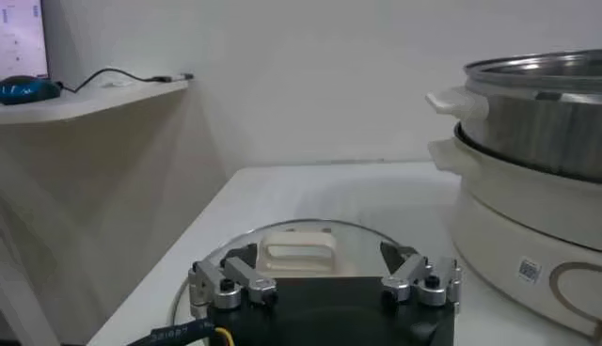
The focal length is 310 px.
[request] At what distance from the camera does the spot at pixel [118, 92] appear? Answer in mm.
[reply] 528mm
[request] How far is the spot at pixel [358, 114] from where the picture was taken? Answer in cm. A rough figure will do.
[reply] 66cm
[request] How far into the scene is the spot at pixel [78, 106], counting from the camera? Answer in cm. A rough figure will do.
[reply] 42cm
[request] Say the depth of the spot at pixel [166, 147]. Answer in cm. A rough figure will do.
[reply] 76cm
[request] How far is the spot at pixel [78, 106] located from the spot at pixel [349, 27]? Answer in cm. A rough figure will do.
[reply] 48cm
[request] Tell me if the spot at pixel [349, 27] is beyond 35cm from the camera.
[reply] Yes
